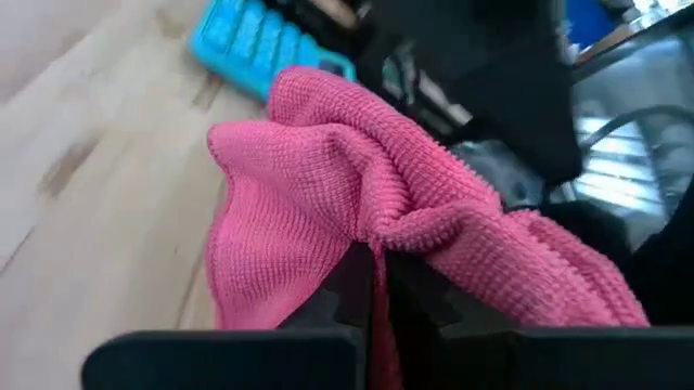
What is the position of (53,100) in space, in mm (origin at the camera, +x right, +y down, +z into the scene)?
(-151, -50, 180)

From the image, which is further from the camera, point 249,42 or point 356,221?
point 249,42

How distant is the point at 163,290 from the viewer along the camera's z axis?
17.2 centimetres

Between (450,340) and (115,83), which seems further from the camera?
(115,83)

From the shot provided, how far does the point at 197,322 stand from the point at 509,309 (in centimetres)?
14.9

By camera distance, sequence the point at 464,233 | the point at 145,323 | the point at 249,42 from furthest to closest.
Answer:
the point at 249,42, the point at 145,323, the point at 464,233

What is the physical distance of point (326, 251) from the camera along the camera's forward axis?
0.108 meters

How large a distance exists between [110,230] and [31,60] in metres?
0.103

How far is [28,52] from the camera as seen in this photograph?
0.184 meters

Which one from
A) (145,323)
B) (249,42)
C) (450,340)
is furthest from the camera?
(249,42)

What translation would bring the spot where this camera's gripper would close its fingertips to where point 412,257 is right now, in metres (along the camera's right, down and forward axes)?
(0.006, -0.003, -0.021)

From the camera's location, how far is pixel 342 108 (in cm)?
11.4

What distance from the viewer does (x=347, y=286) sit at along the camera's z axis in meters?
0.071

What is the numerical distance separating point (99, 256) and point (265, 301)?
0.332 feet

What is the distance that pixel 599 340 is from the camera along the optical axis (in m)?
0.034

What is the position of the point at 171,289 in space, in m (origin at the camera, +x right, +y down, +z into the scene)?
(-0.087, 0.047, 0.174)

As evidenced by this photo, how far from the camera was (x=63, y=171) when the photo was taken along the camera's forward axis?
0.546 feet

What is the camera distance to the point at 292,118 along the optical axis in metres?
0.126

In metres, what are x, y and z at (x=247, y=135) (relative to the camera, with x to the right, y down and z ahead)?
(-0.033, -0.020, 0.118)

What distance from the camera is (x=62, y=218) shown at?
15.8 centimetres

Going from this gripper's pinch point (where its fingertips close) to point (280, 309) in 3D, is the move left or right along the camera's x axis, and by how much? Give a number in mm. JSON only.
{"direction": "left", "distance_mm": 31}

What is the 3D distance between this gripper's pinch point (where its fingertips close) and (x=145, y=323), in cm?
12.2

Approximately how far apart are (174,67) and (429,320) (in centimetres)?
25.2

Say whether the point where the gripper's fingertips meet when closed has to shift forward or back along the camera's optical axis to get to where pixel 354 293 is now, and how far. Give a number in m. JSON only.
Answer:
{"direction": "back", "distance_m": 0.041}

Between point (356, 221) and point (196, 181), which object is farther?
point (196, 181)

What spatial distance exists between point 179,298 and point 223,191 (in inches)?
2.83

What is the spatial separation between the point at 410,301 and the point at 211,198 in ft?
0.566
